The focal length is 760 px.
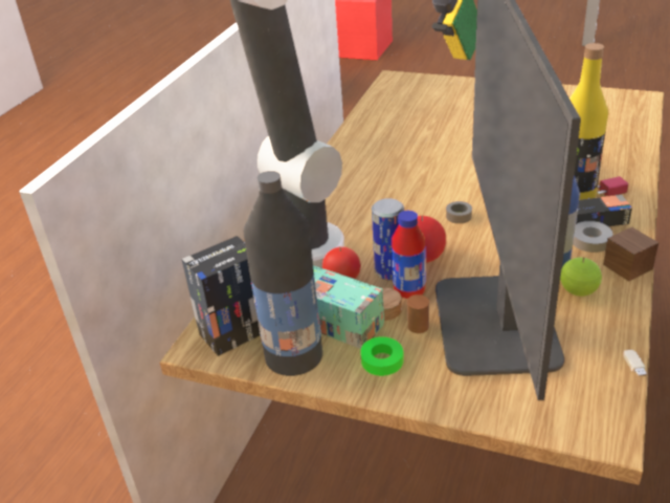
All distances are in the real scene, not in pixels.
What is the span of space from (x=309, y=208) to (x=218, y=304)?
246 millimetres

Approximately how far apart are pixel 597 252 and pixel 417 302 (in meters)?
0.36

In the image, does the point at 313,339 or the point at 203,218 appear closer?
the point at 313,339

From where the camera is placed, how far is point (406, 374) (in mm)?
1100

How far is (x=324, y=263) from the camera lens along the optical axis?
126.1 cm

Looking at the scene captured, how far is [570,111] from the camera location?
0.67 metres

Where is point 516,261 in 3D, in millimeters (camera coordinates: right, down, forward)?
(226, 12, 948)

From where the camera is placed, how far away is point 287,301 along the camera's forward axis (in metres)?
1.03

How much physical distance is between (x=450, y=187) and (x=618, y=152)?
1.214ft

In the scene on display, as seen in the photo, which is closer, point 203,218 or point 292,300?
point 292,300

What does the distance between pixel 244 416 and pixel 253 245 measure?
91.6cm

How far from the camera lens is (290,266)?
1001 millimetres

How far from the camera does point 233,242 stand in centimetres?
114.0

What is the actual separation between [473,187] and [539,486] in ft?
2.29

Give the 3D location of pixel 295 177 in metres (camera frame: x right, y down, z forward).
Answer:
(-0.062, -0.116, 1.194)

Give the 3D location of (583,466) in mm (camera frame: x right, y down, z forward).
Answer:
(317, 275, 970)

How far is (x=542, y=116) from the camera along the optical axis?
76.6 cm

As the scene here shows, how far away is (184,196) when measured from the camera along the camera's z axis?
1399mm

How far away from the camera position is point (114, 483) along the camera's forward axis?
1.78 m

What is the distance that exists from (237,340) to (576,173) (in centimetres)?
67.4
